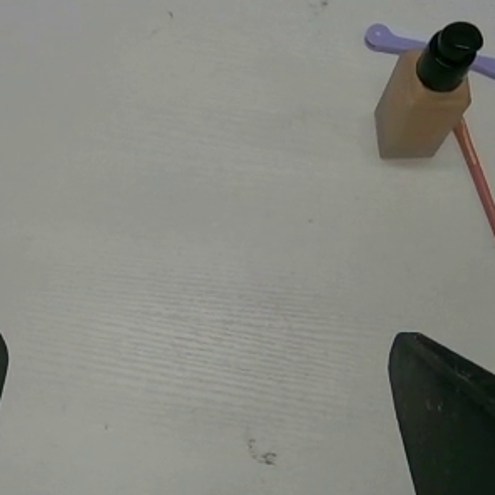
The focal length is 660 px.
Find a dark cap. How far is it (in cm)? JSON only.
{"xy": [447, 61], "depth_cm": 29.1}
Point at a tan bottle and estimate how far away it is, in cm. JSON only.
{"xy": [423, 103], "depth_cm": 31.4}
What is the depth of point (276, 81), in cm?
38.7
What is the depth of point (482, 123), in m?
0.38
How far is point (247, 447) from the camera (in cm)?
33.3
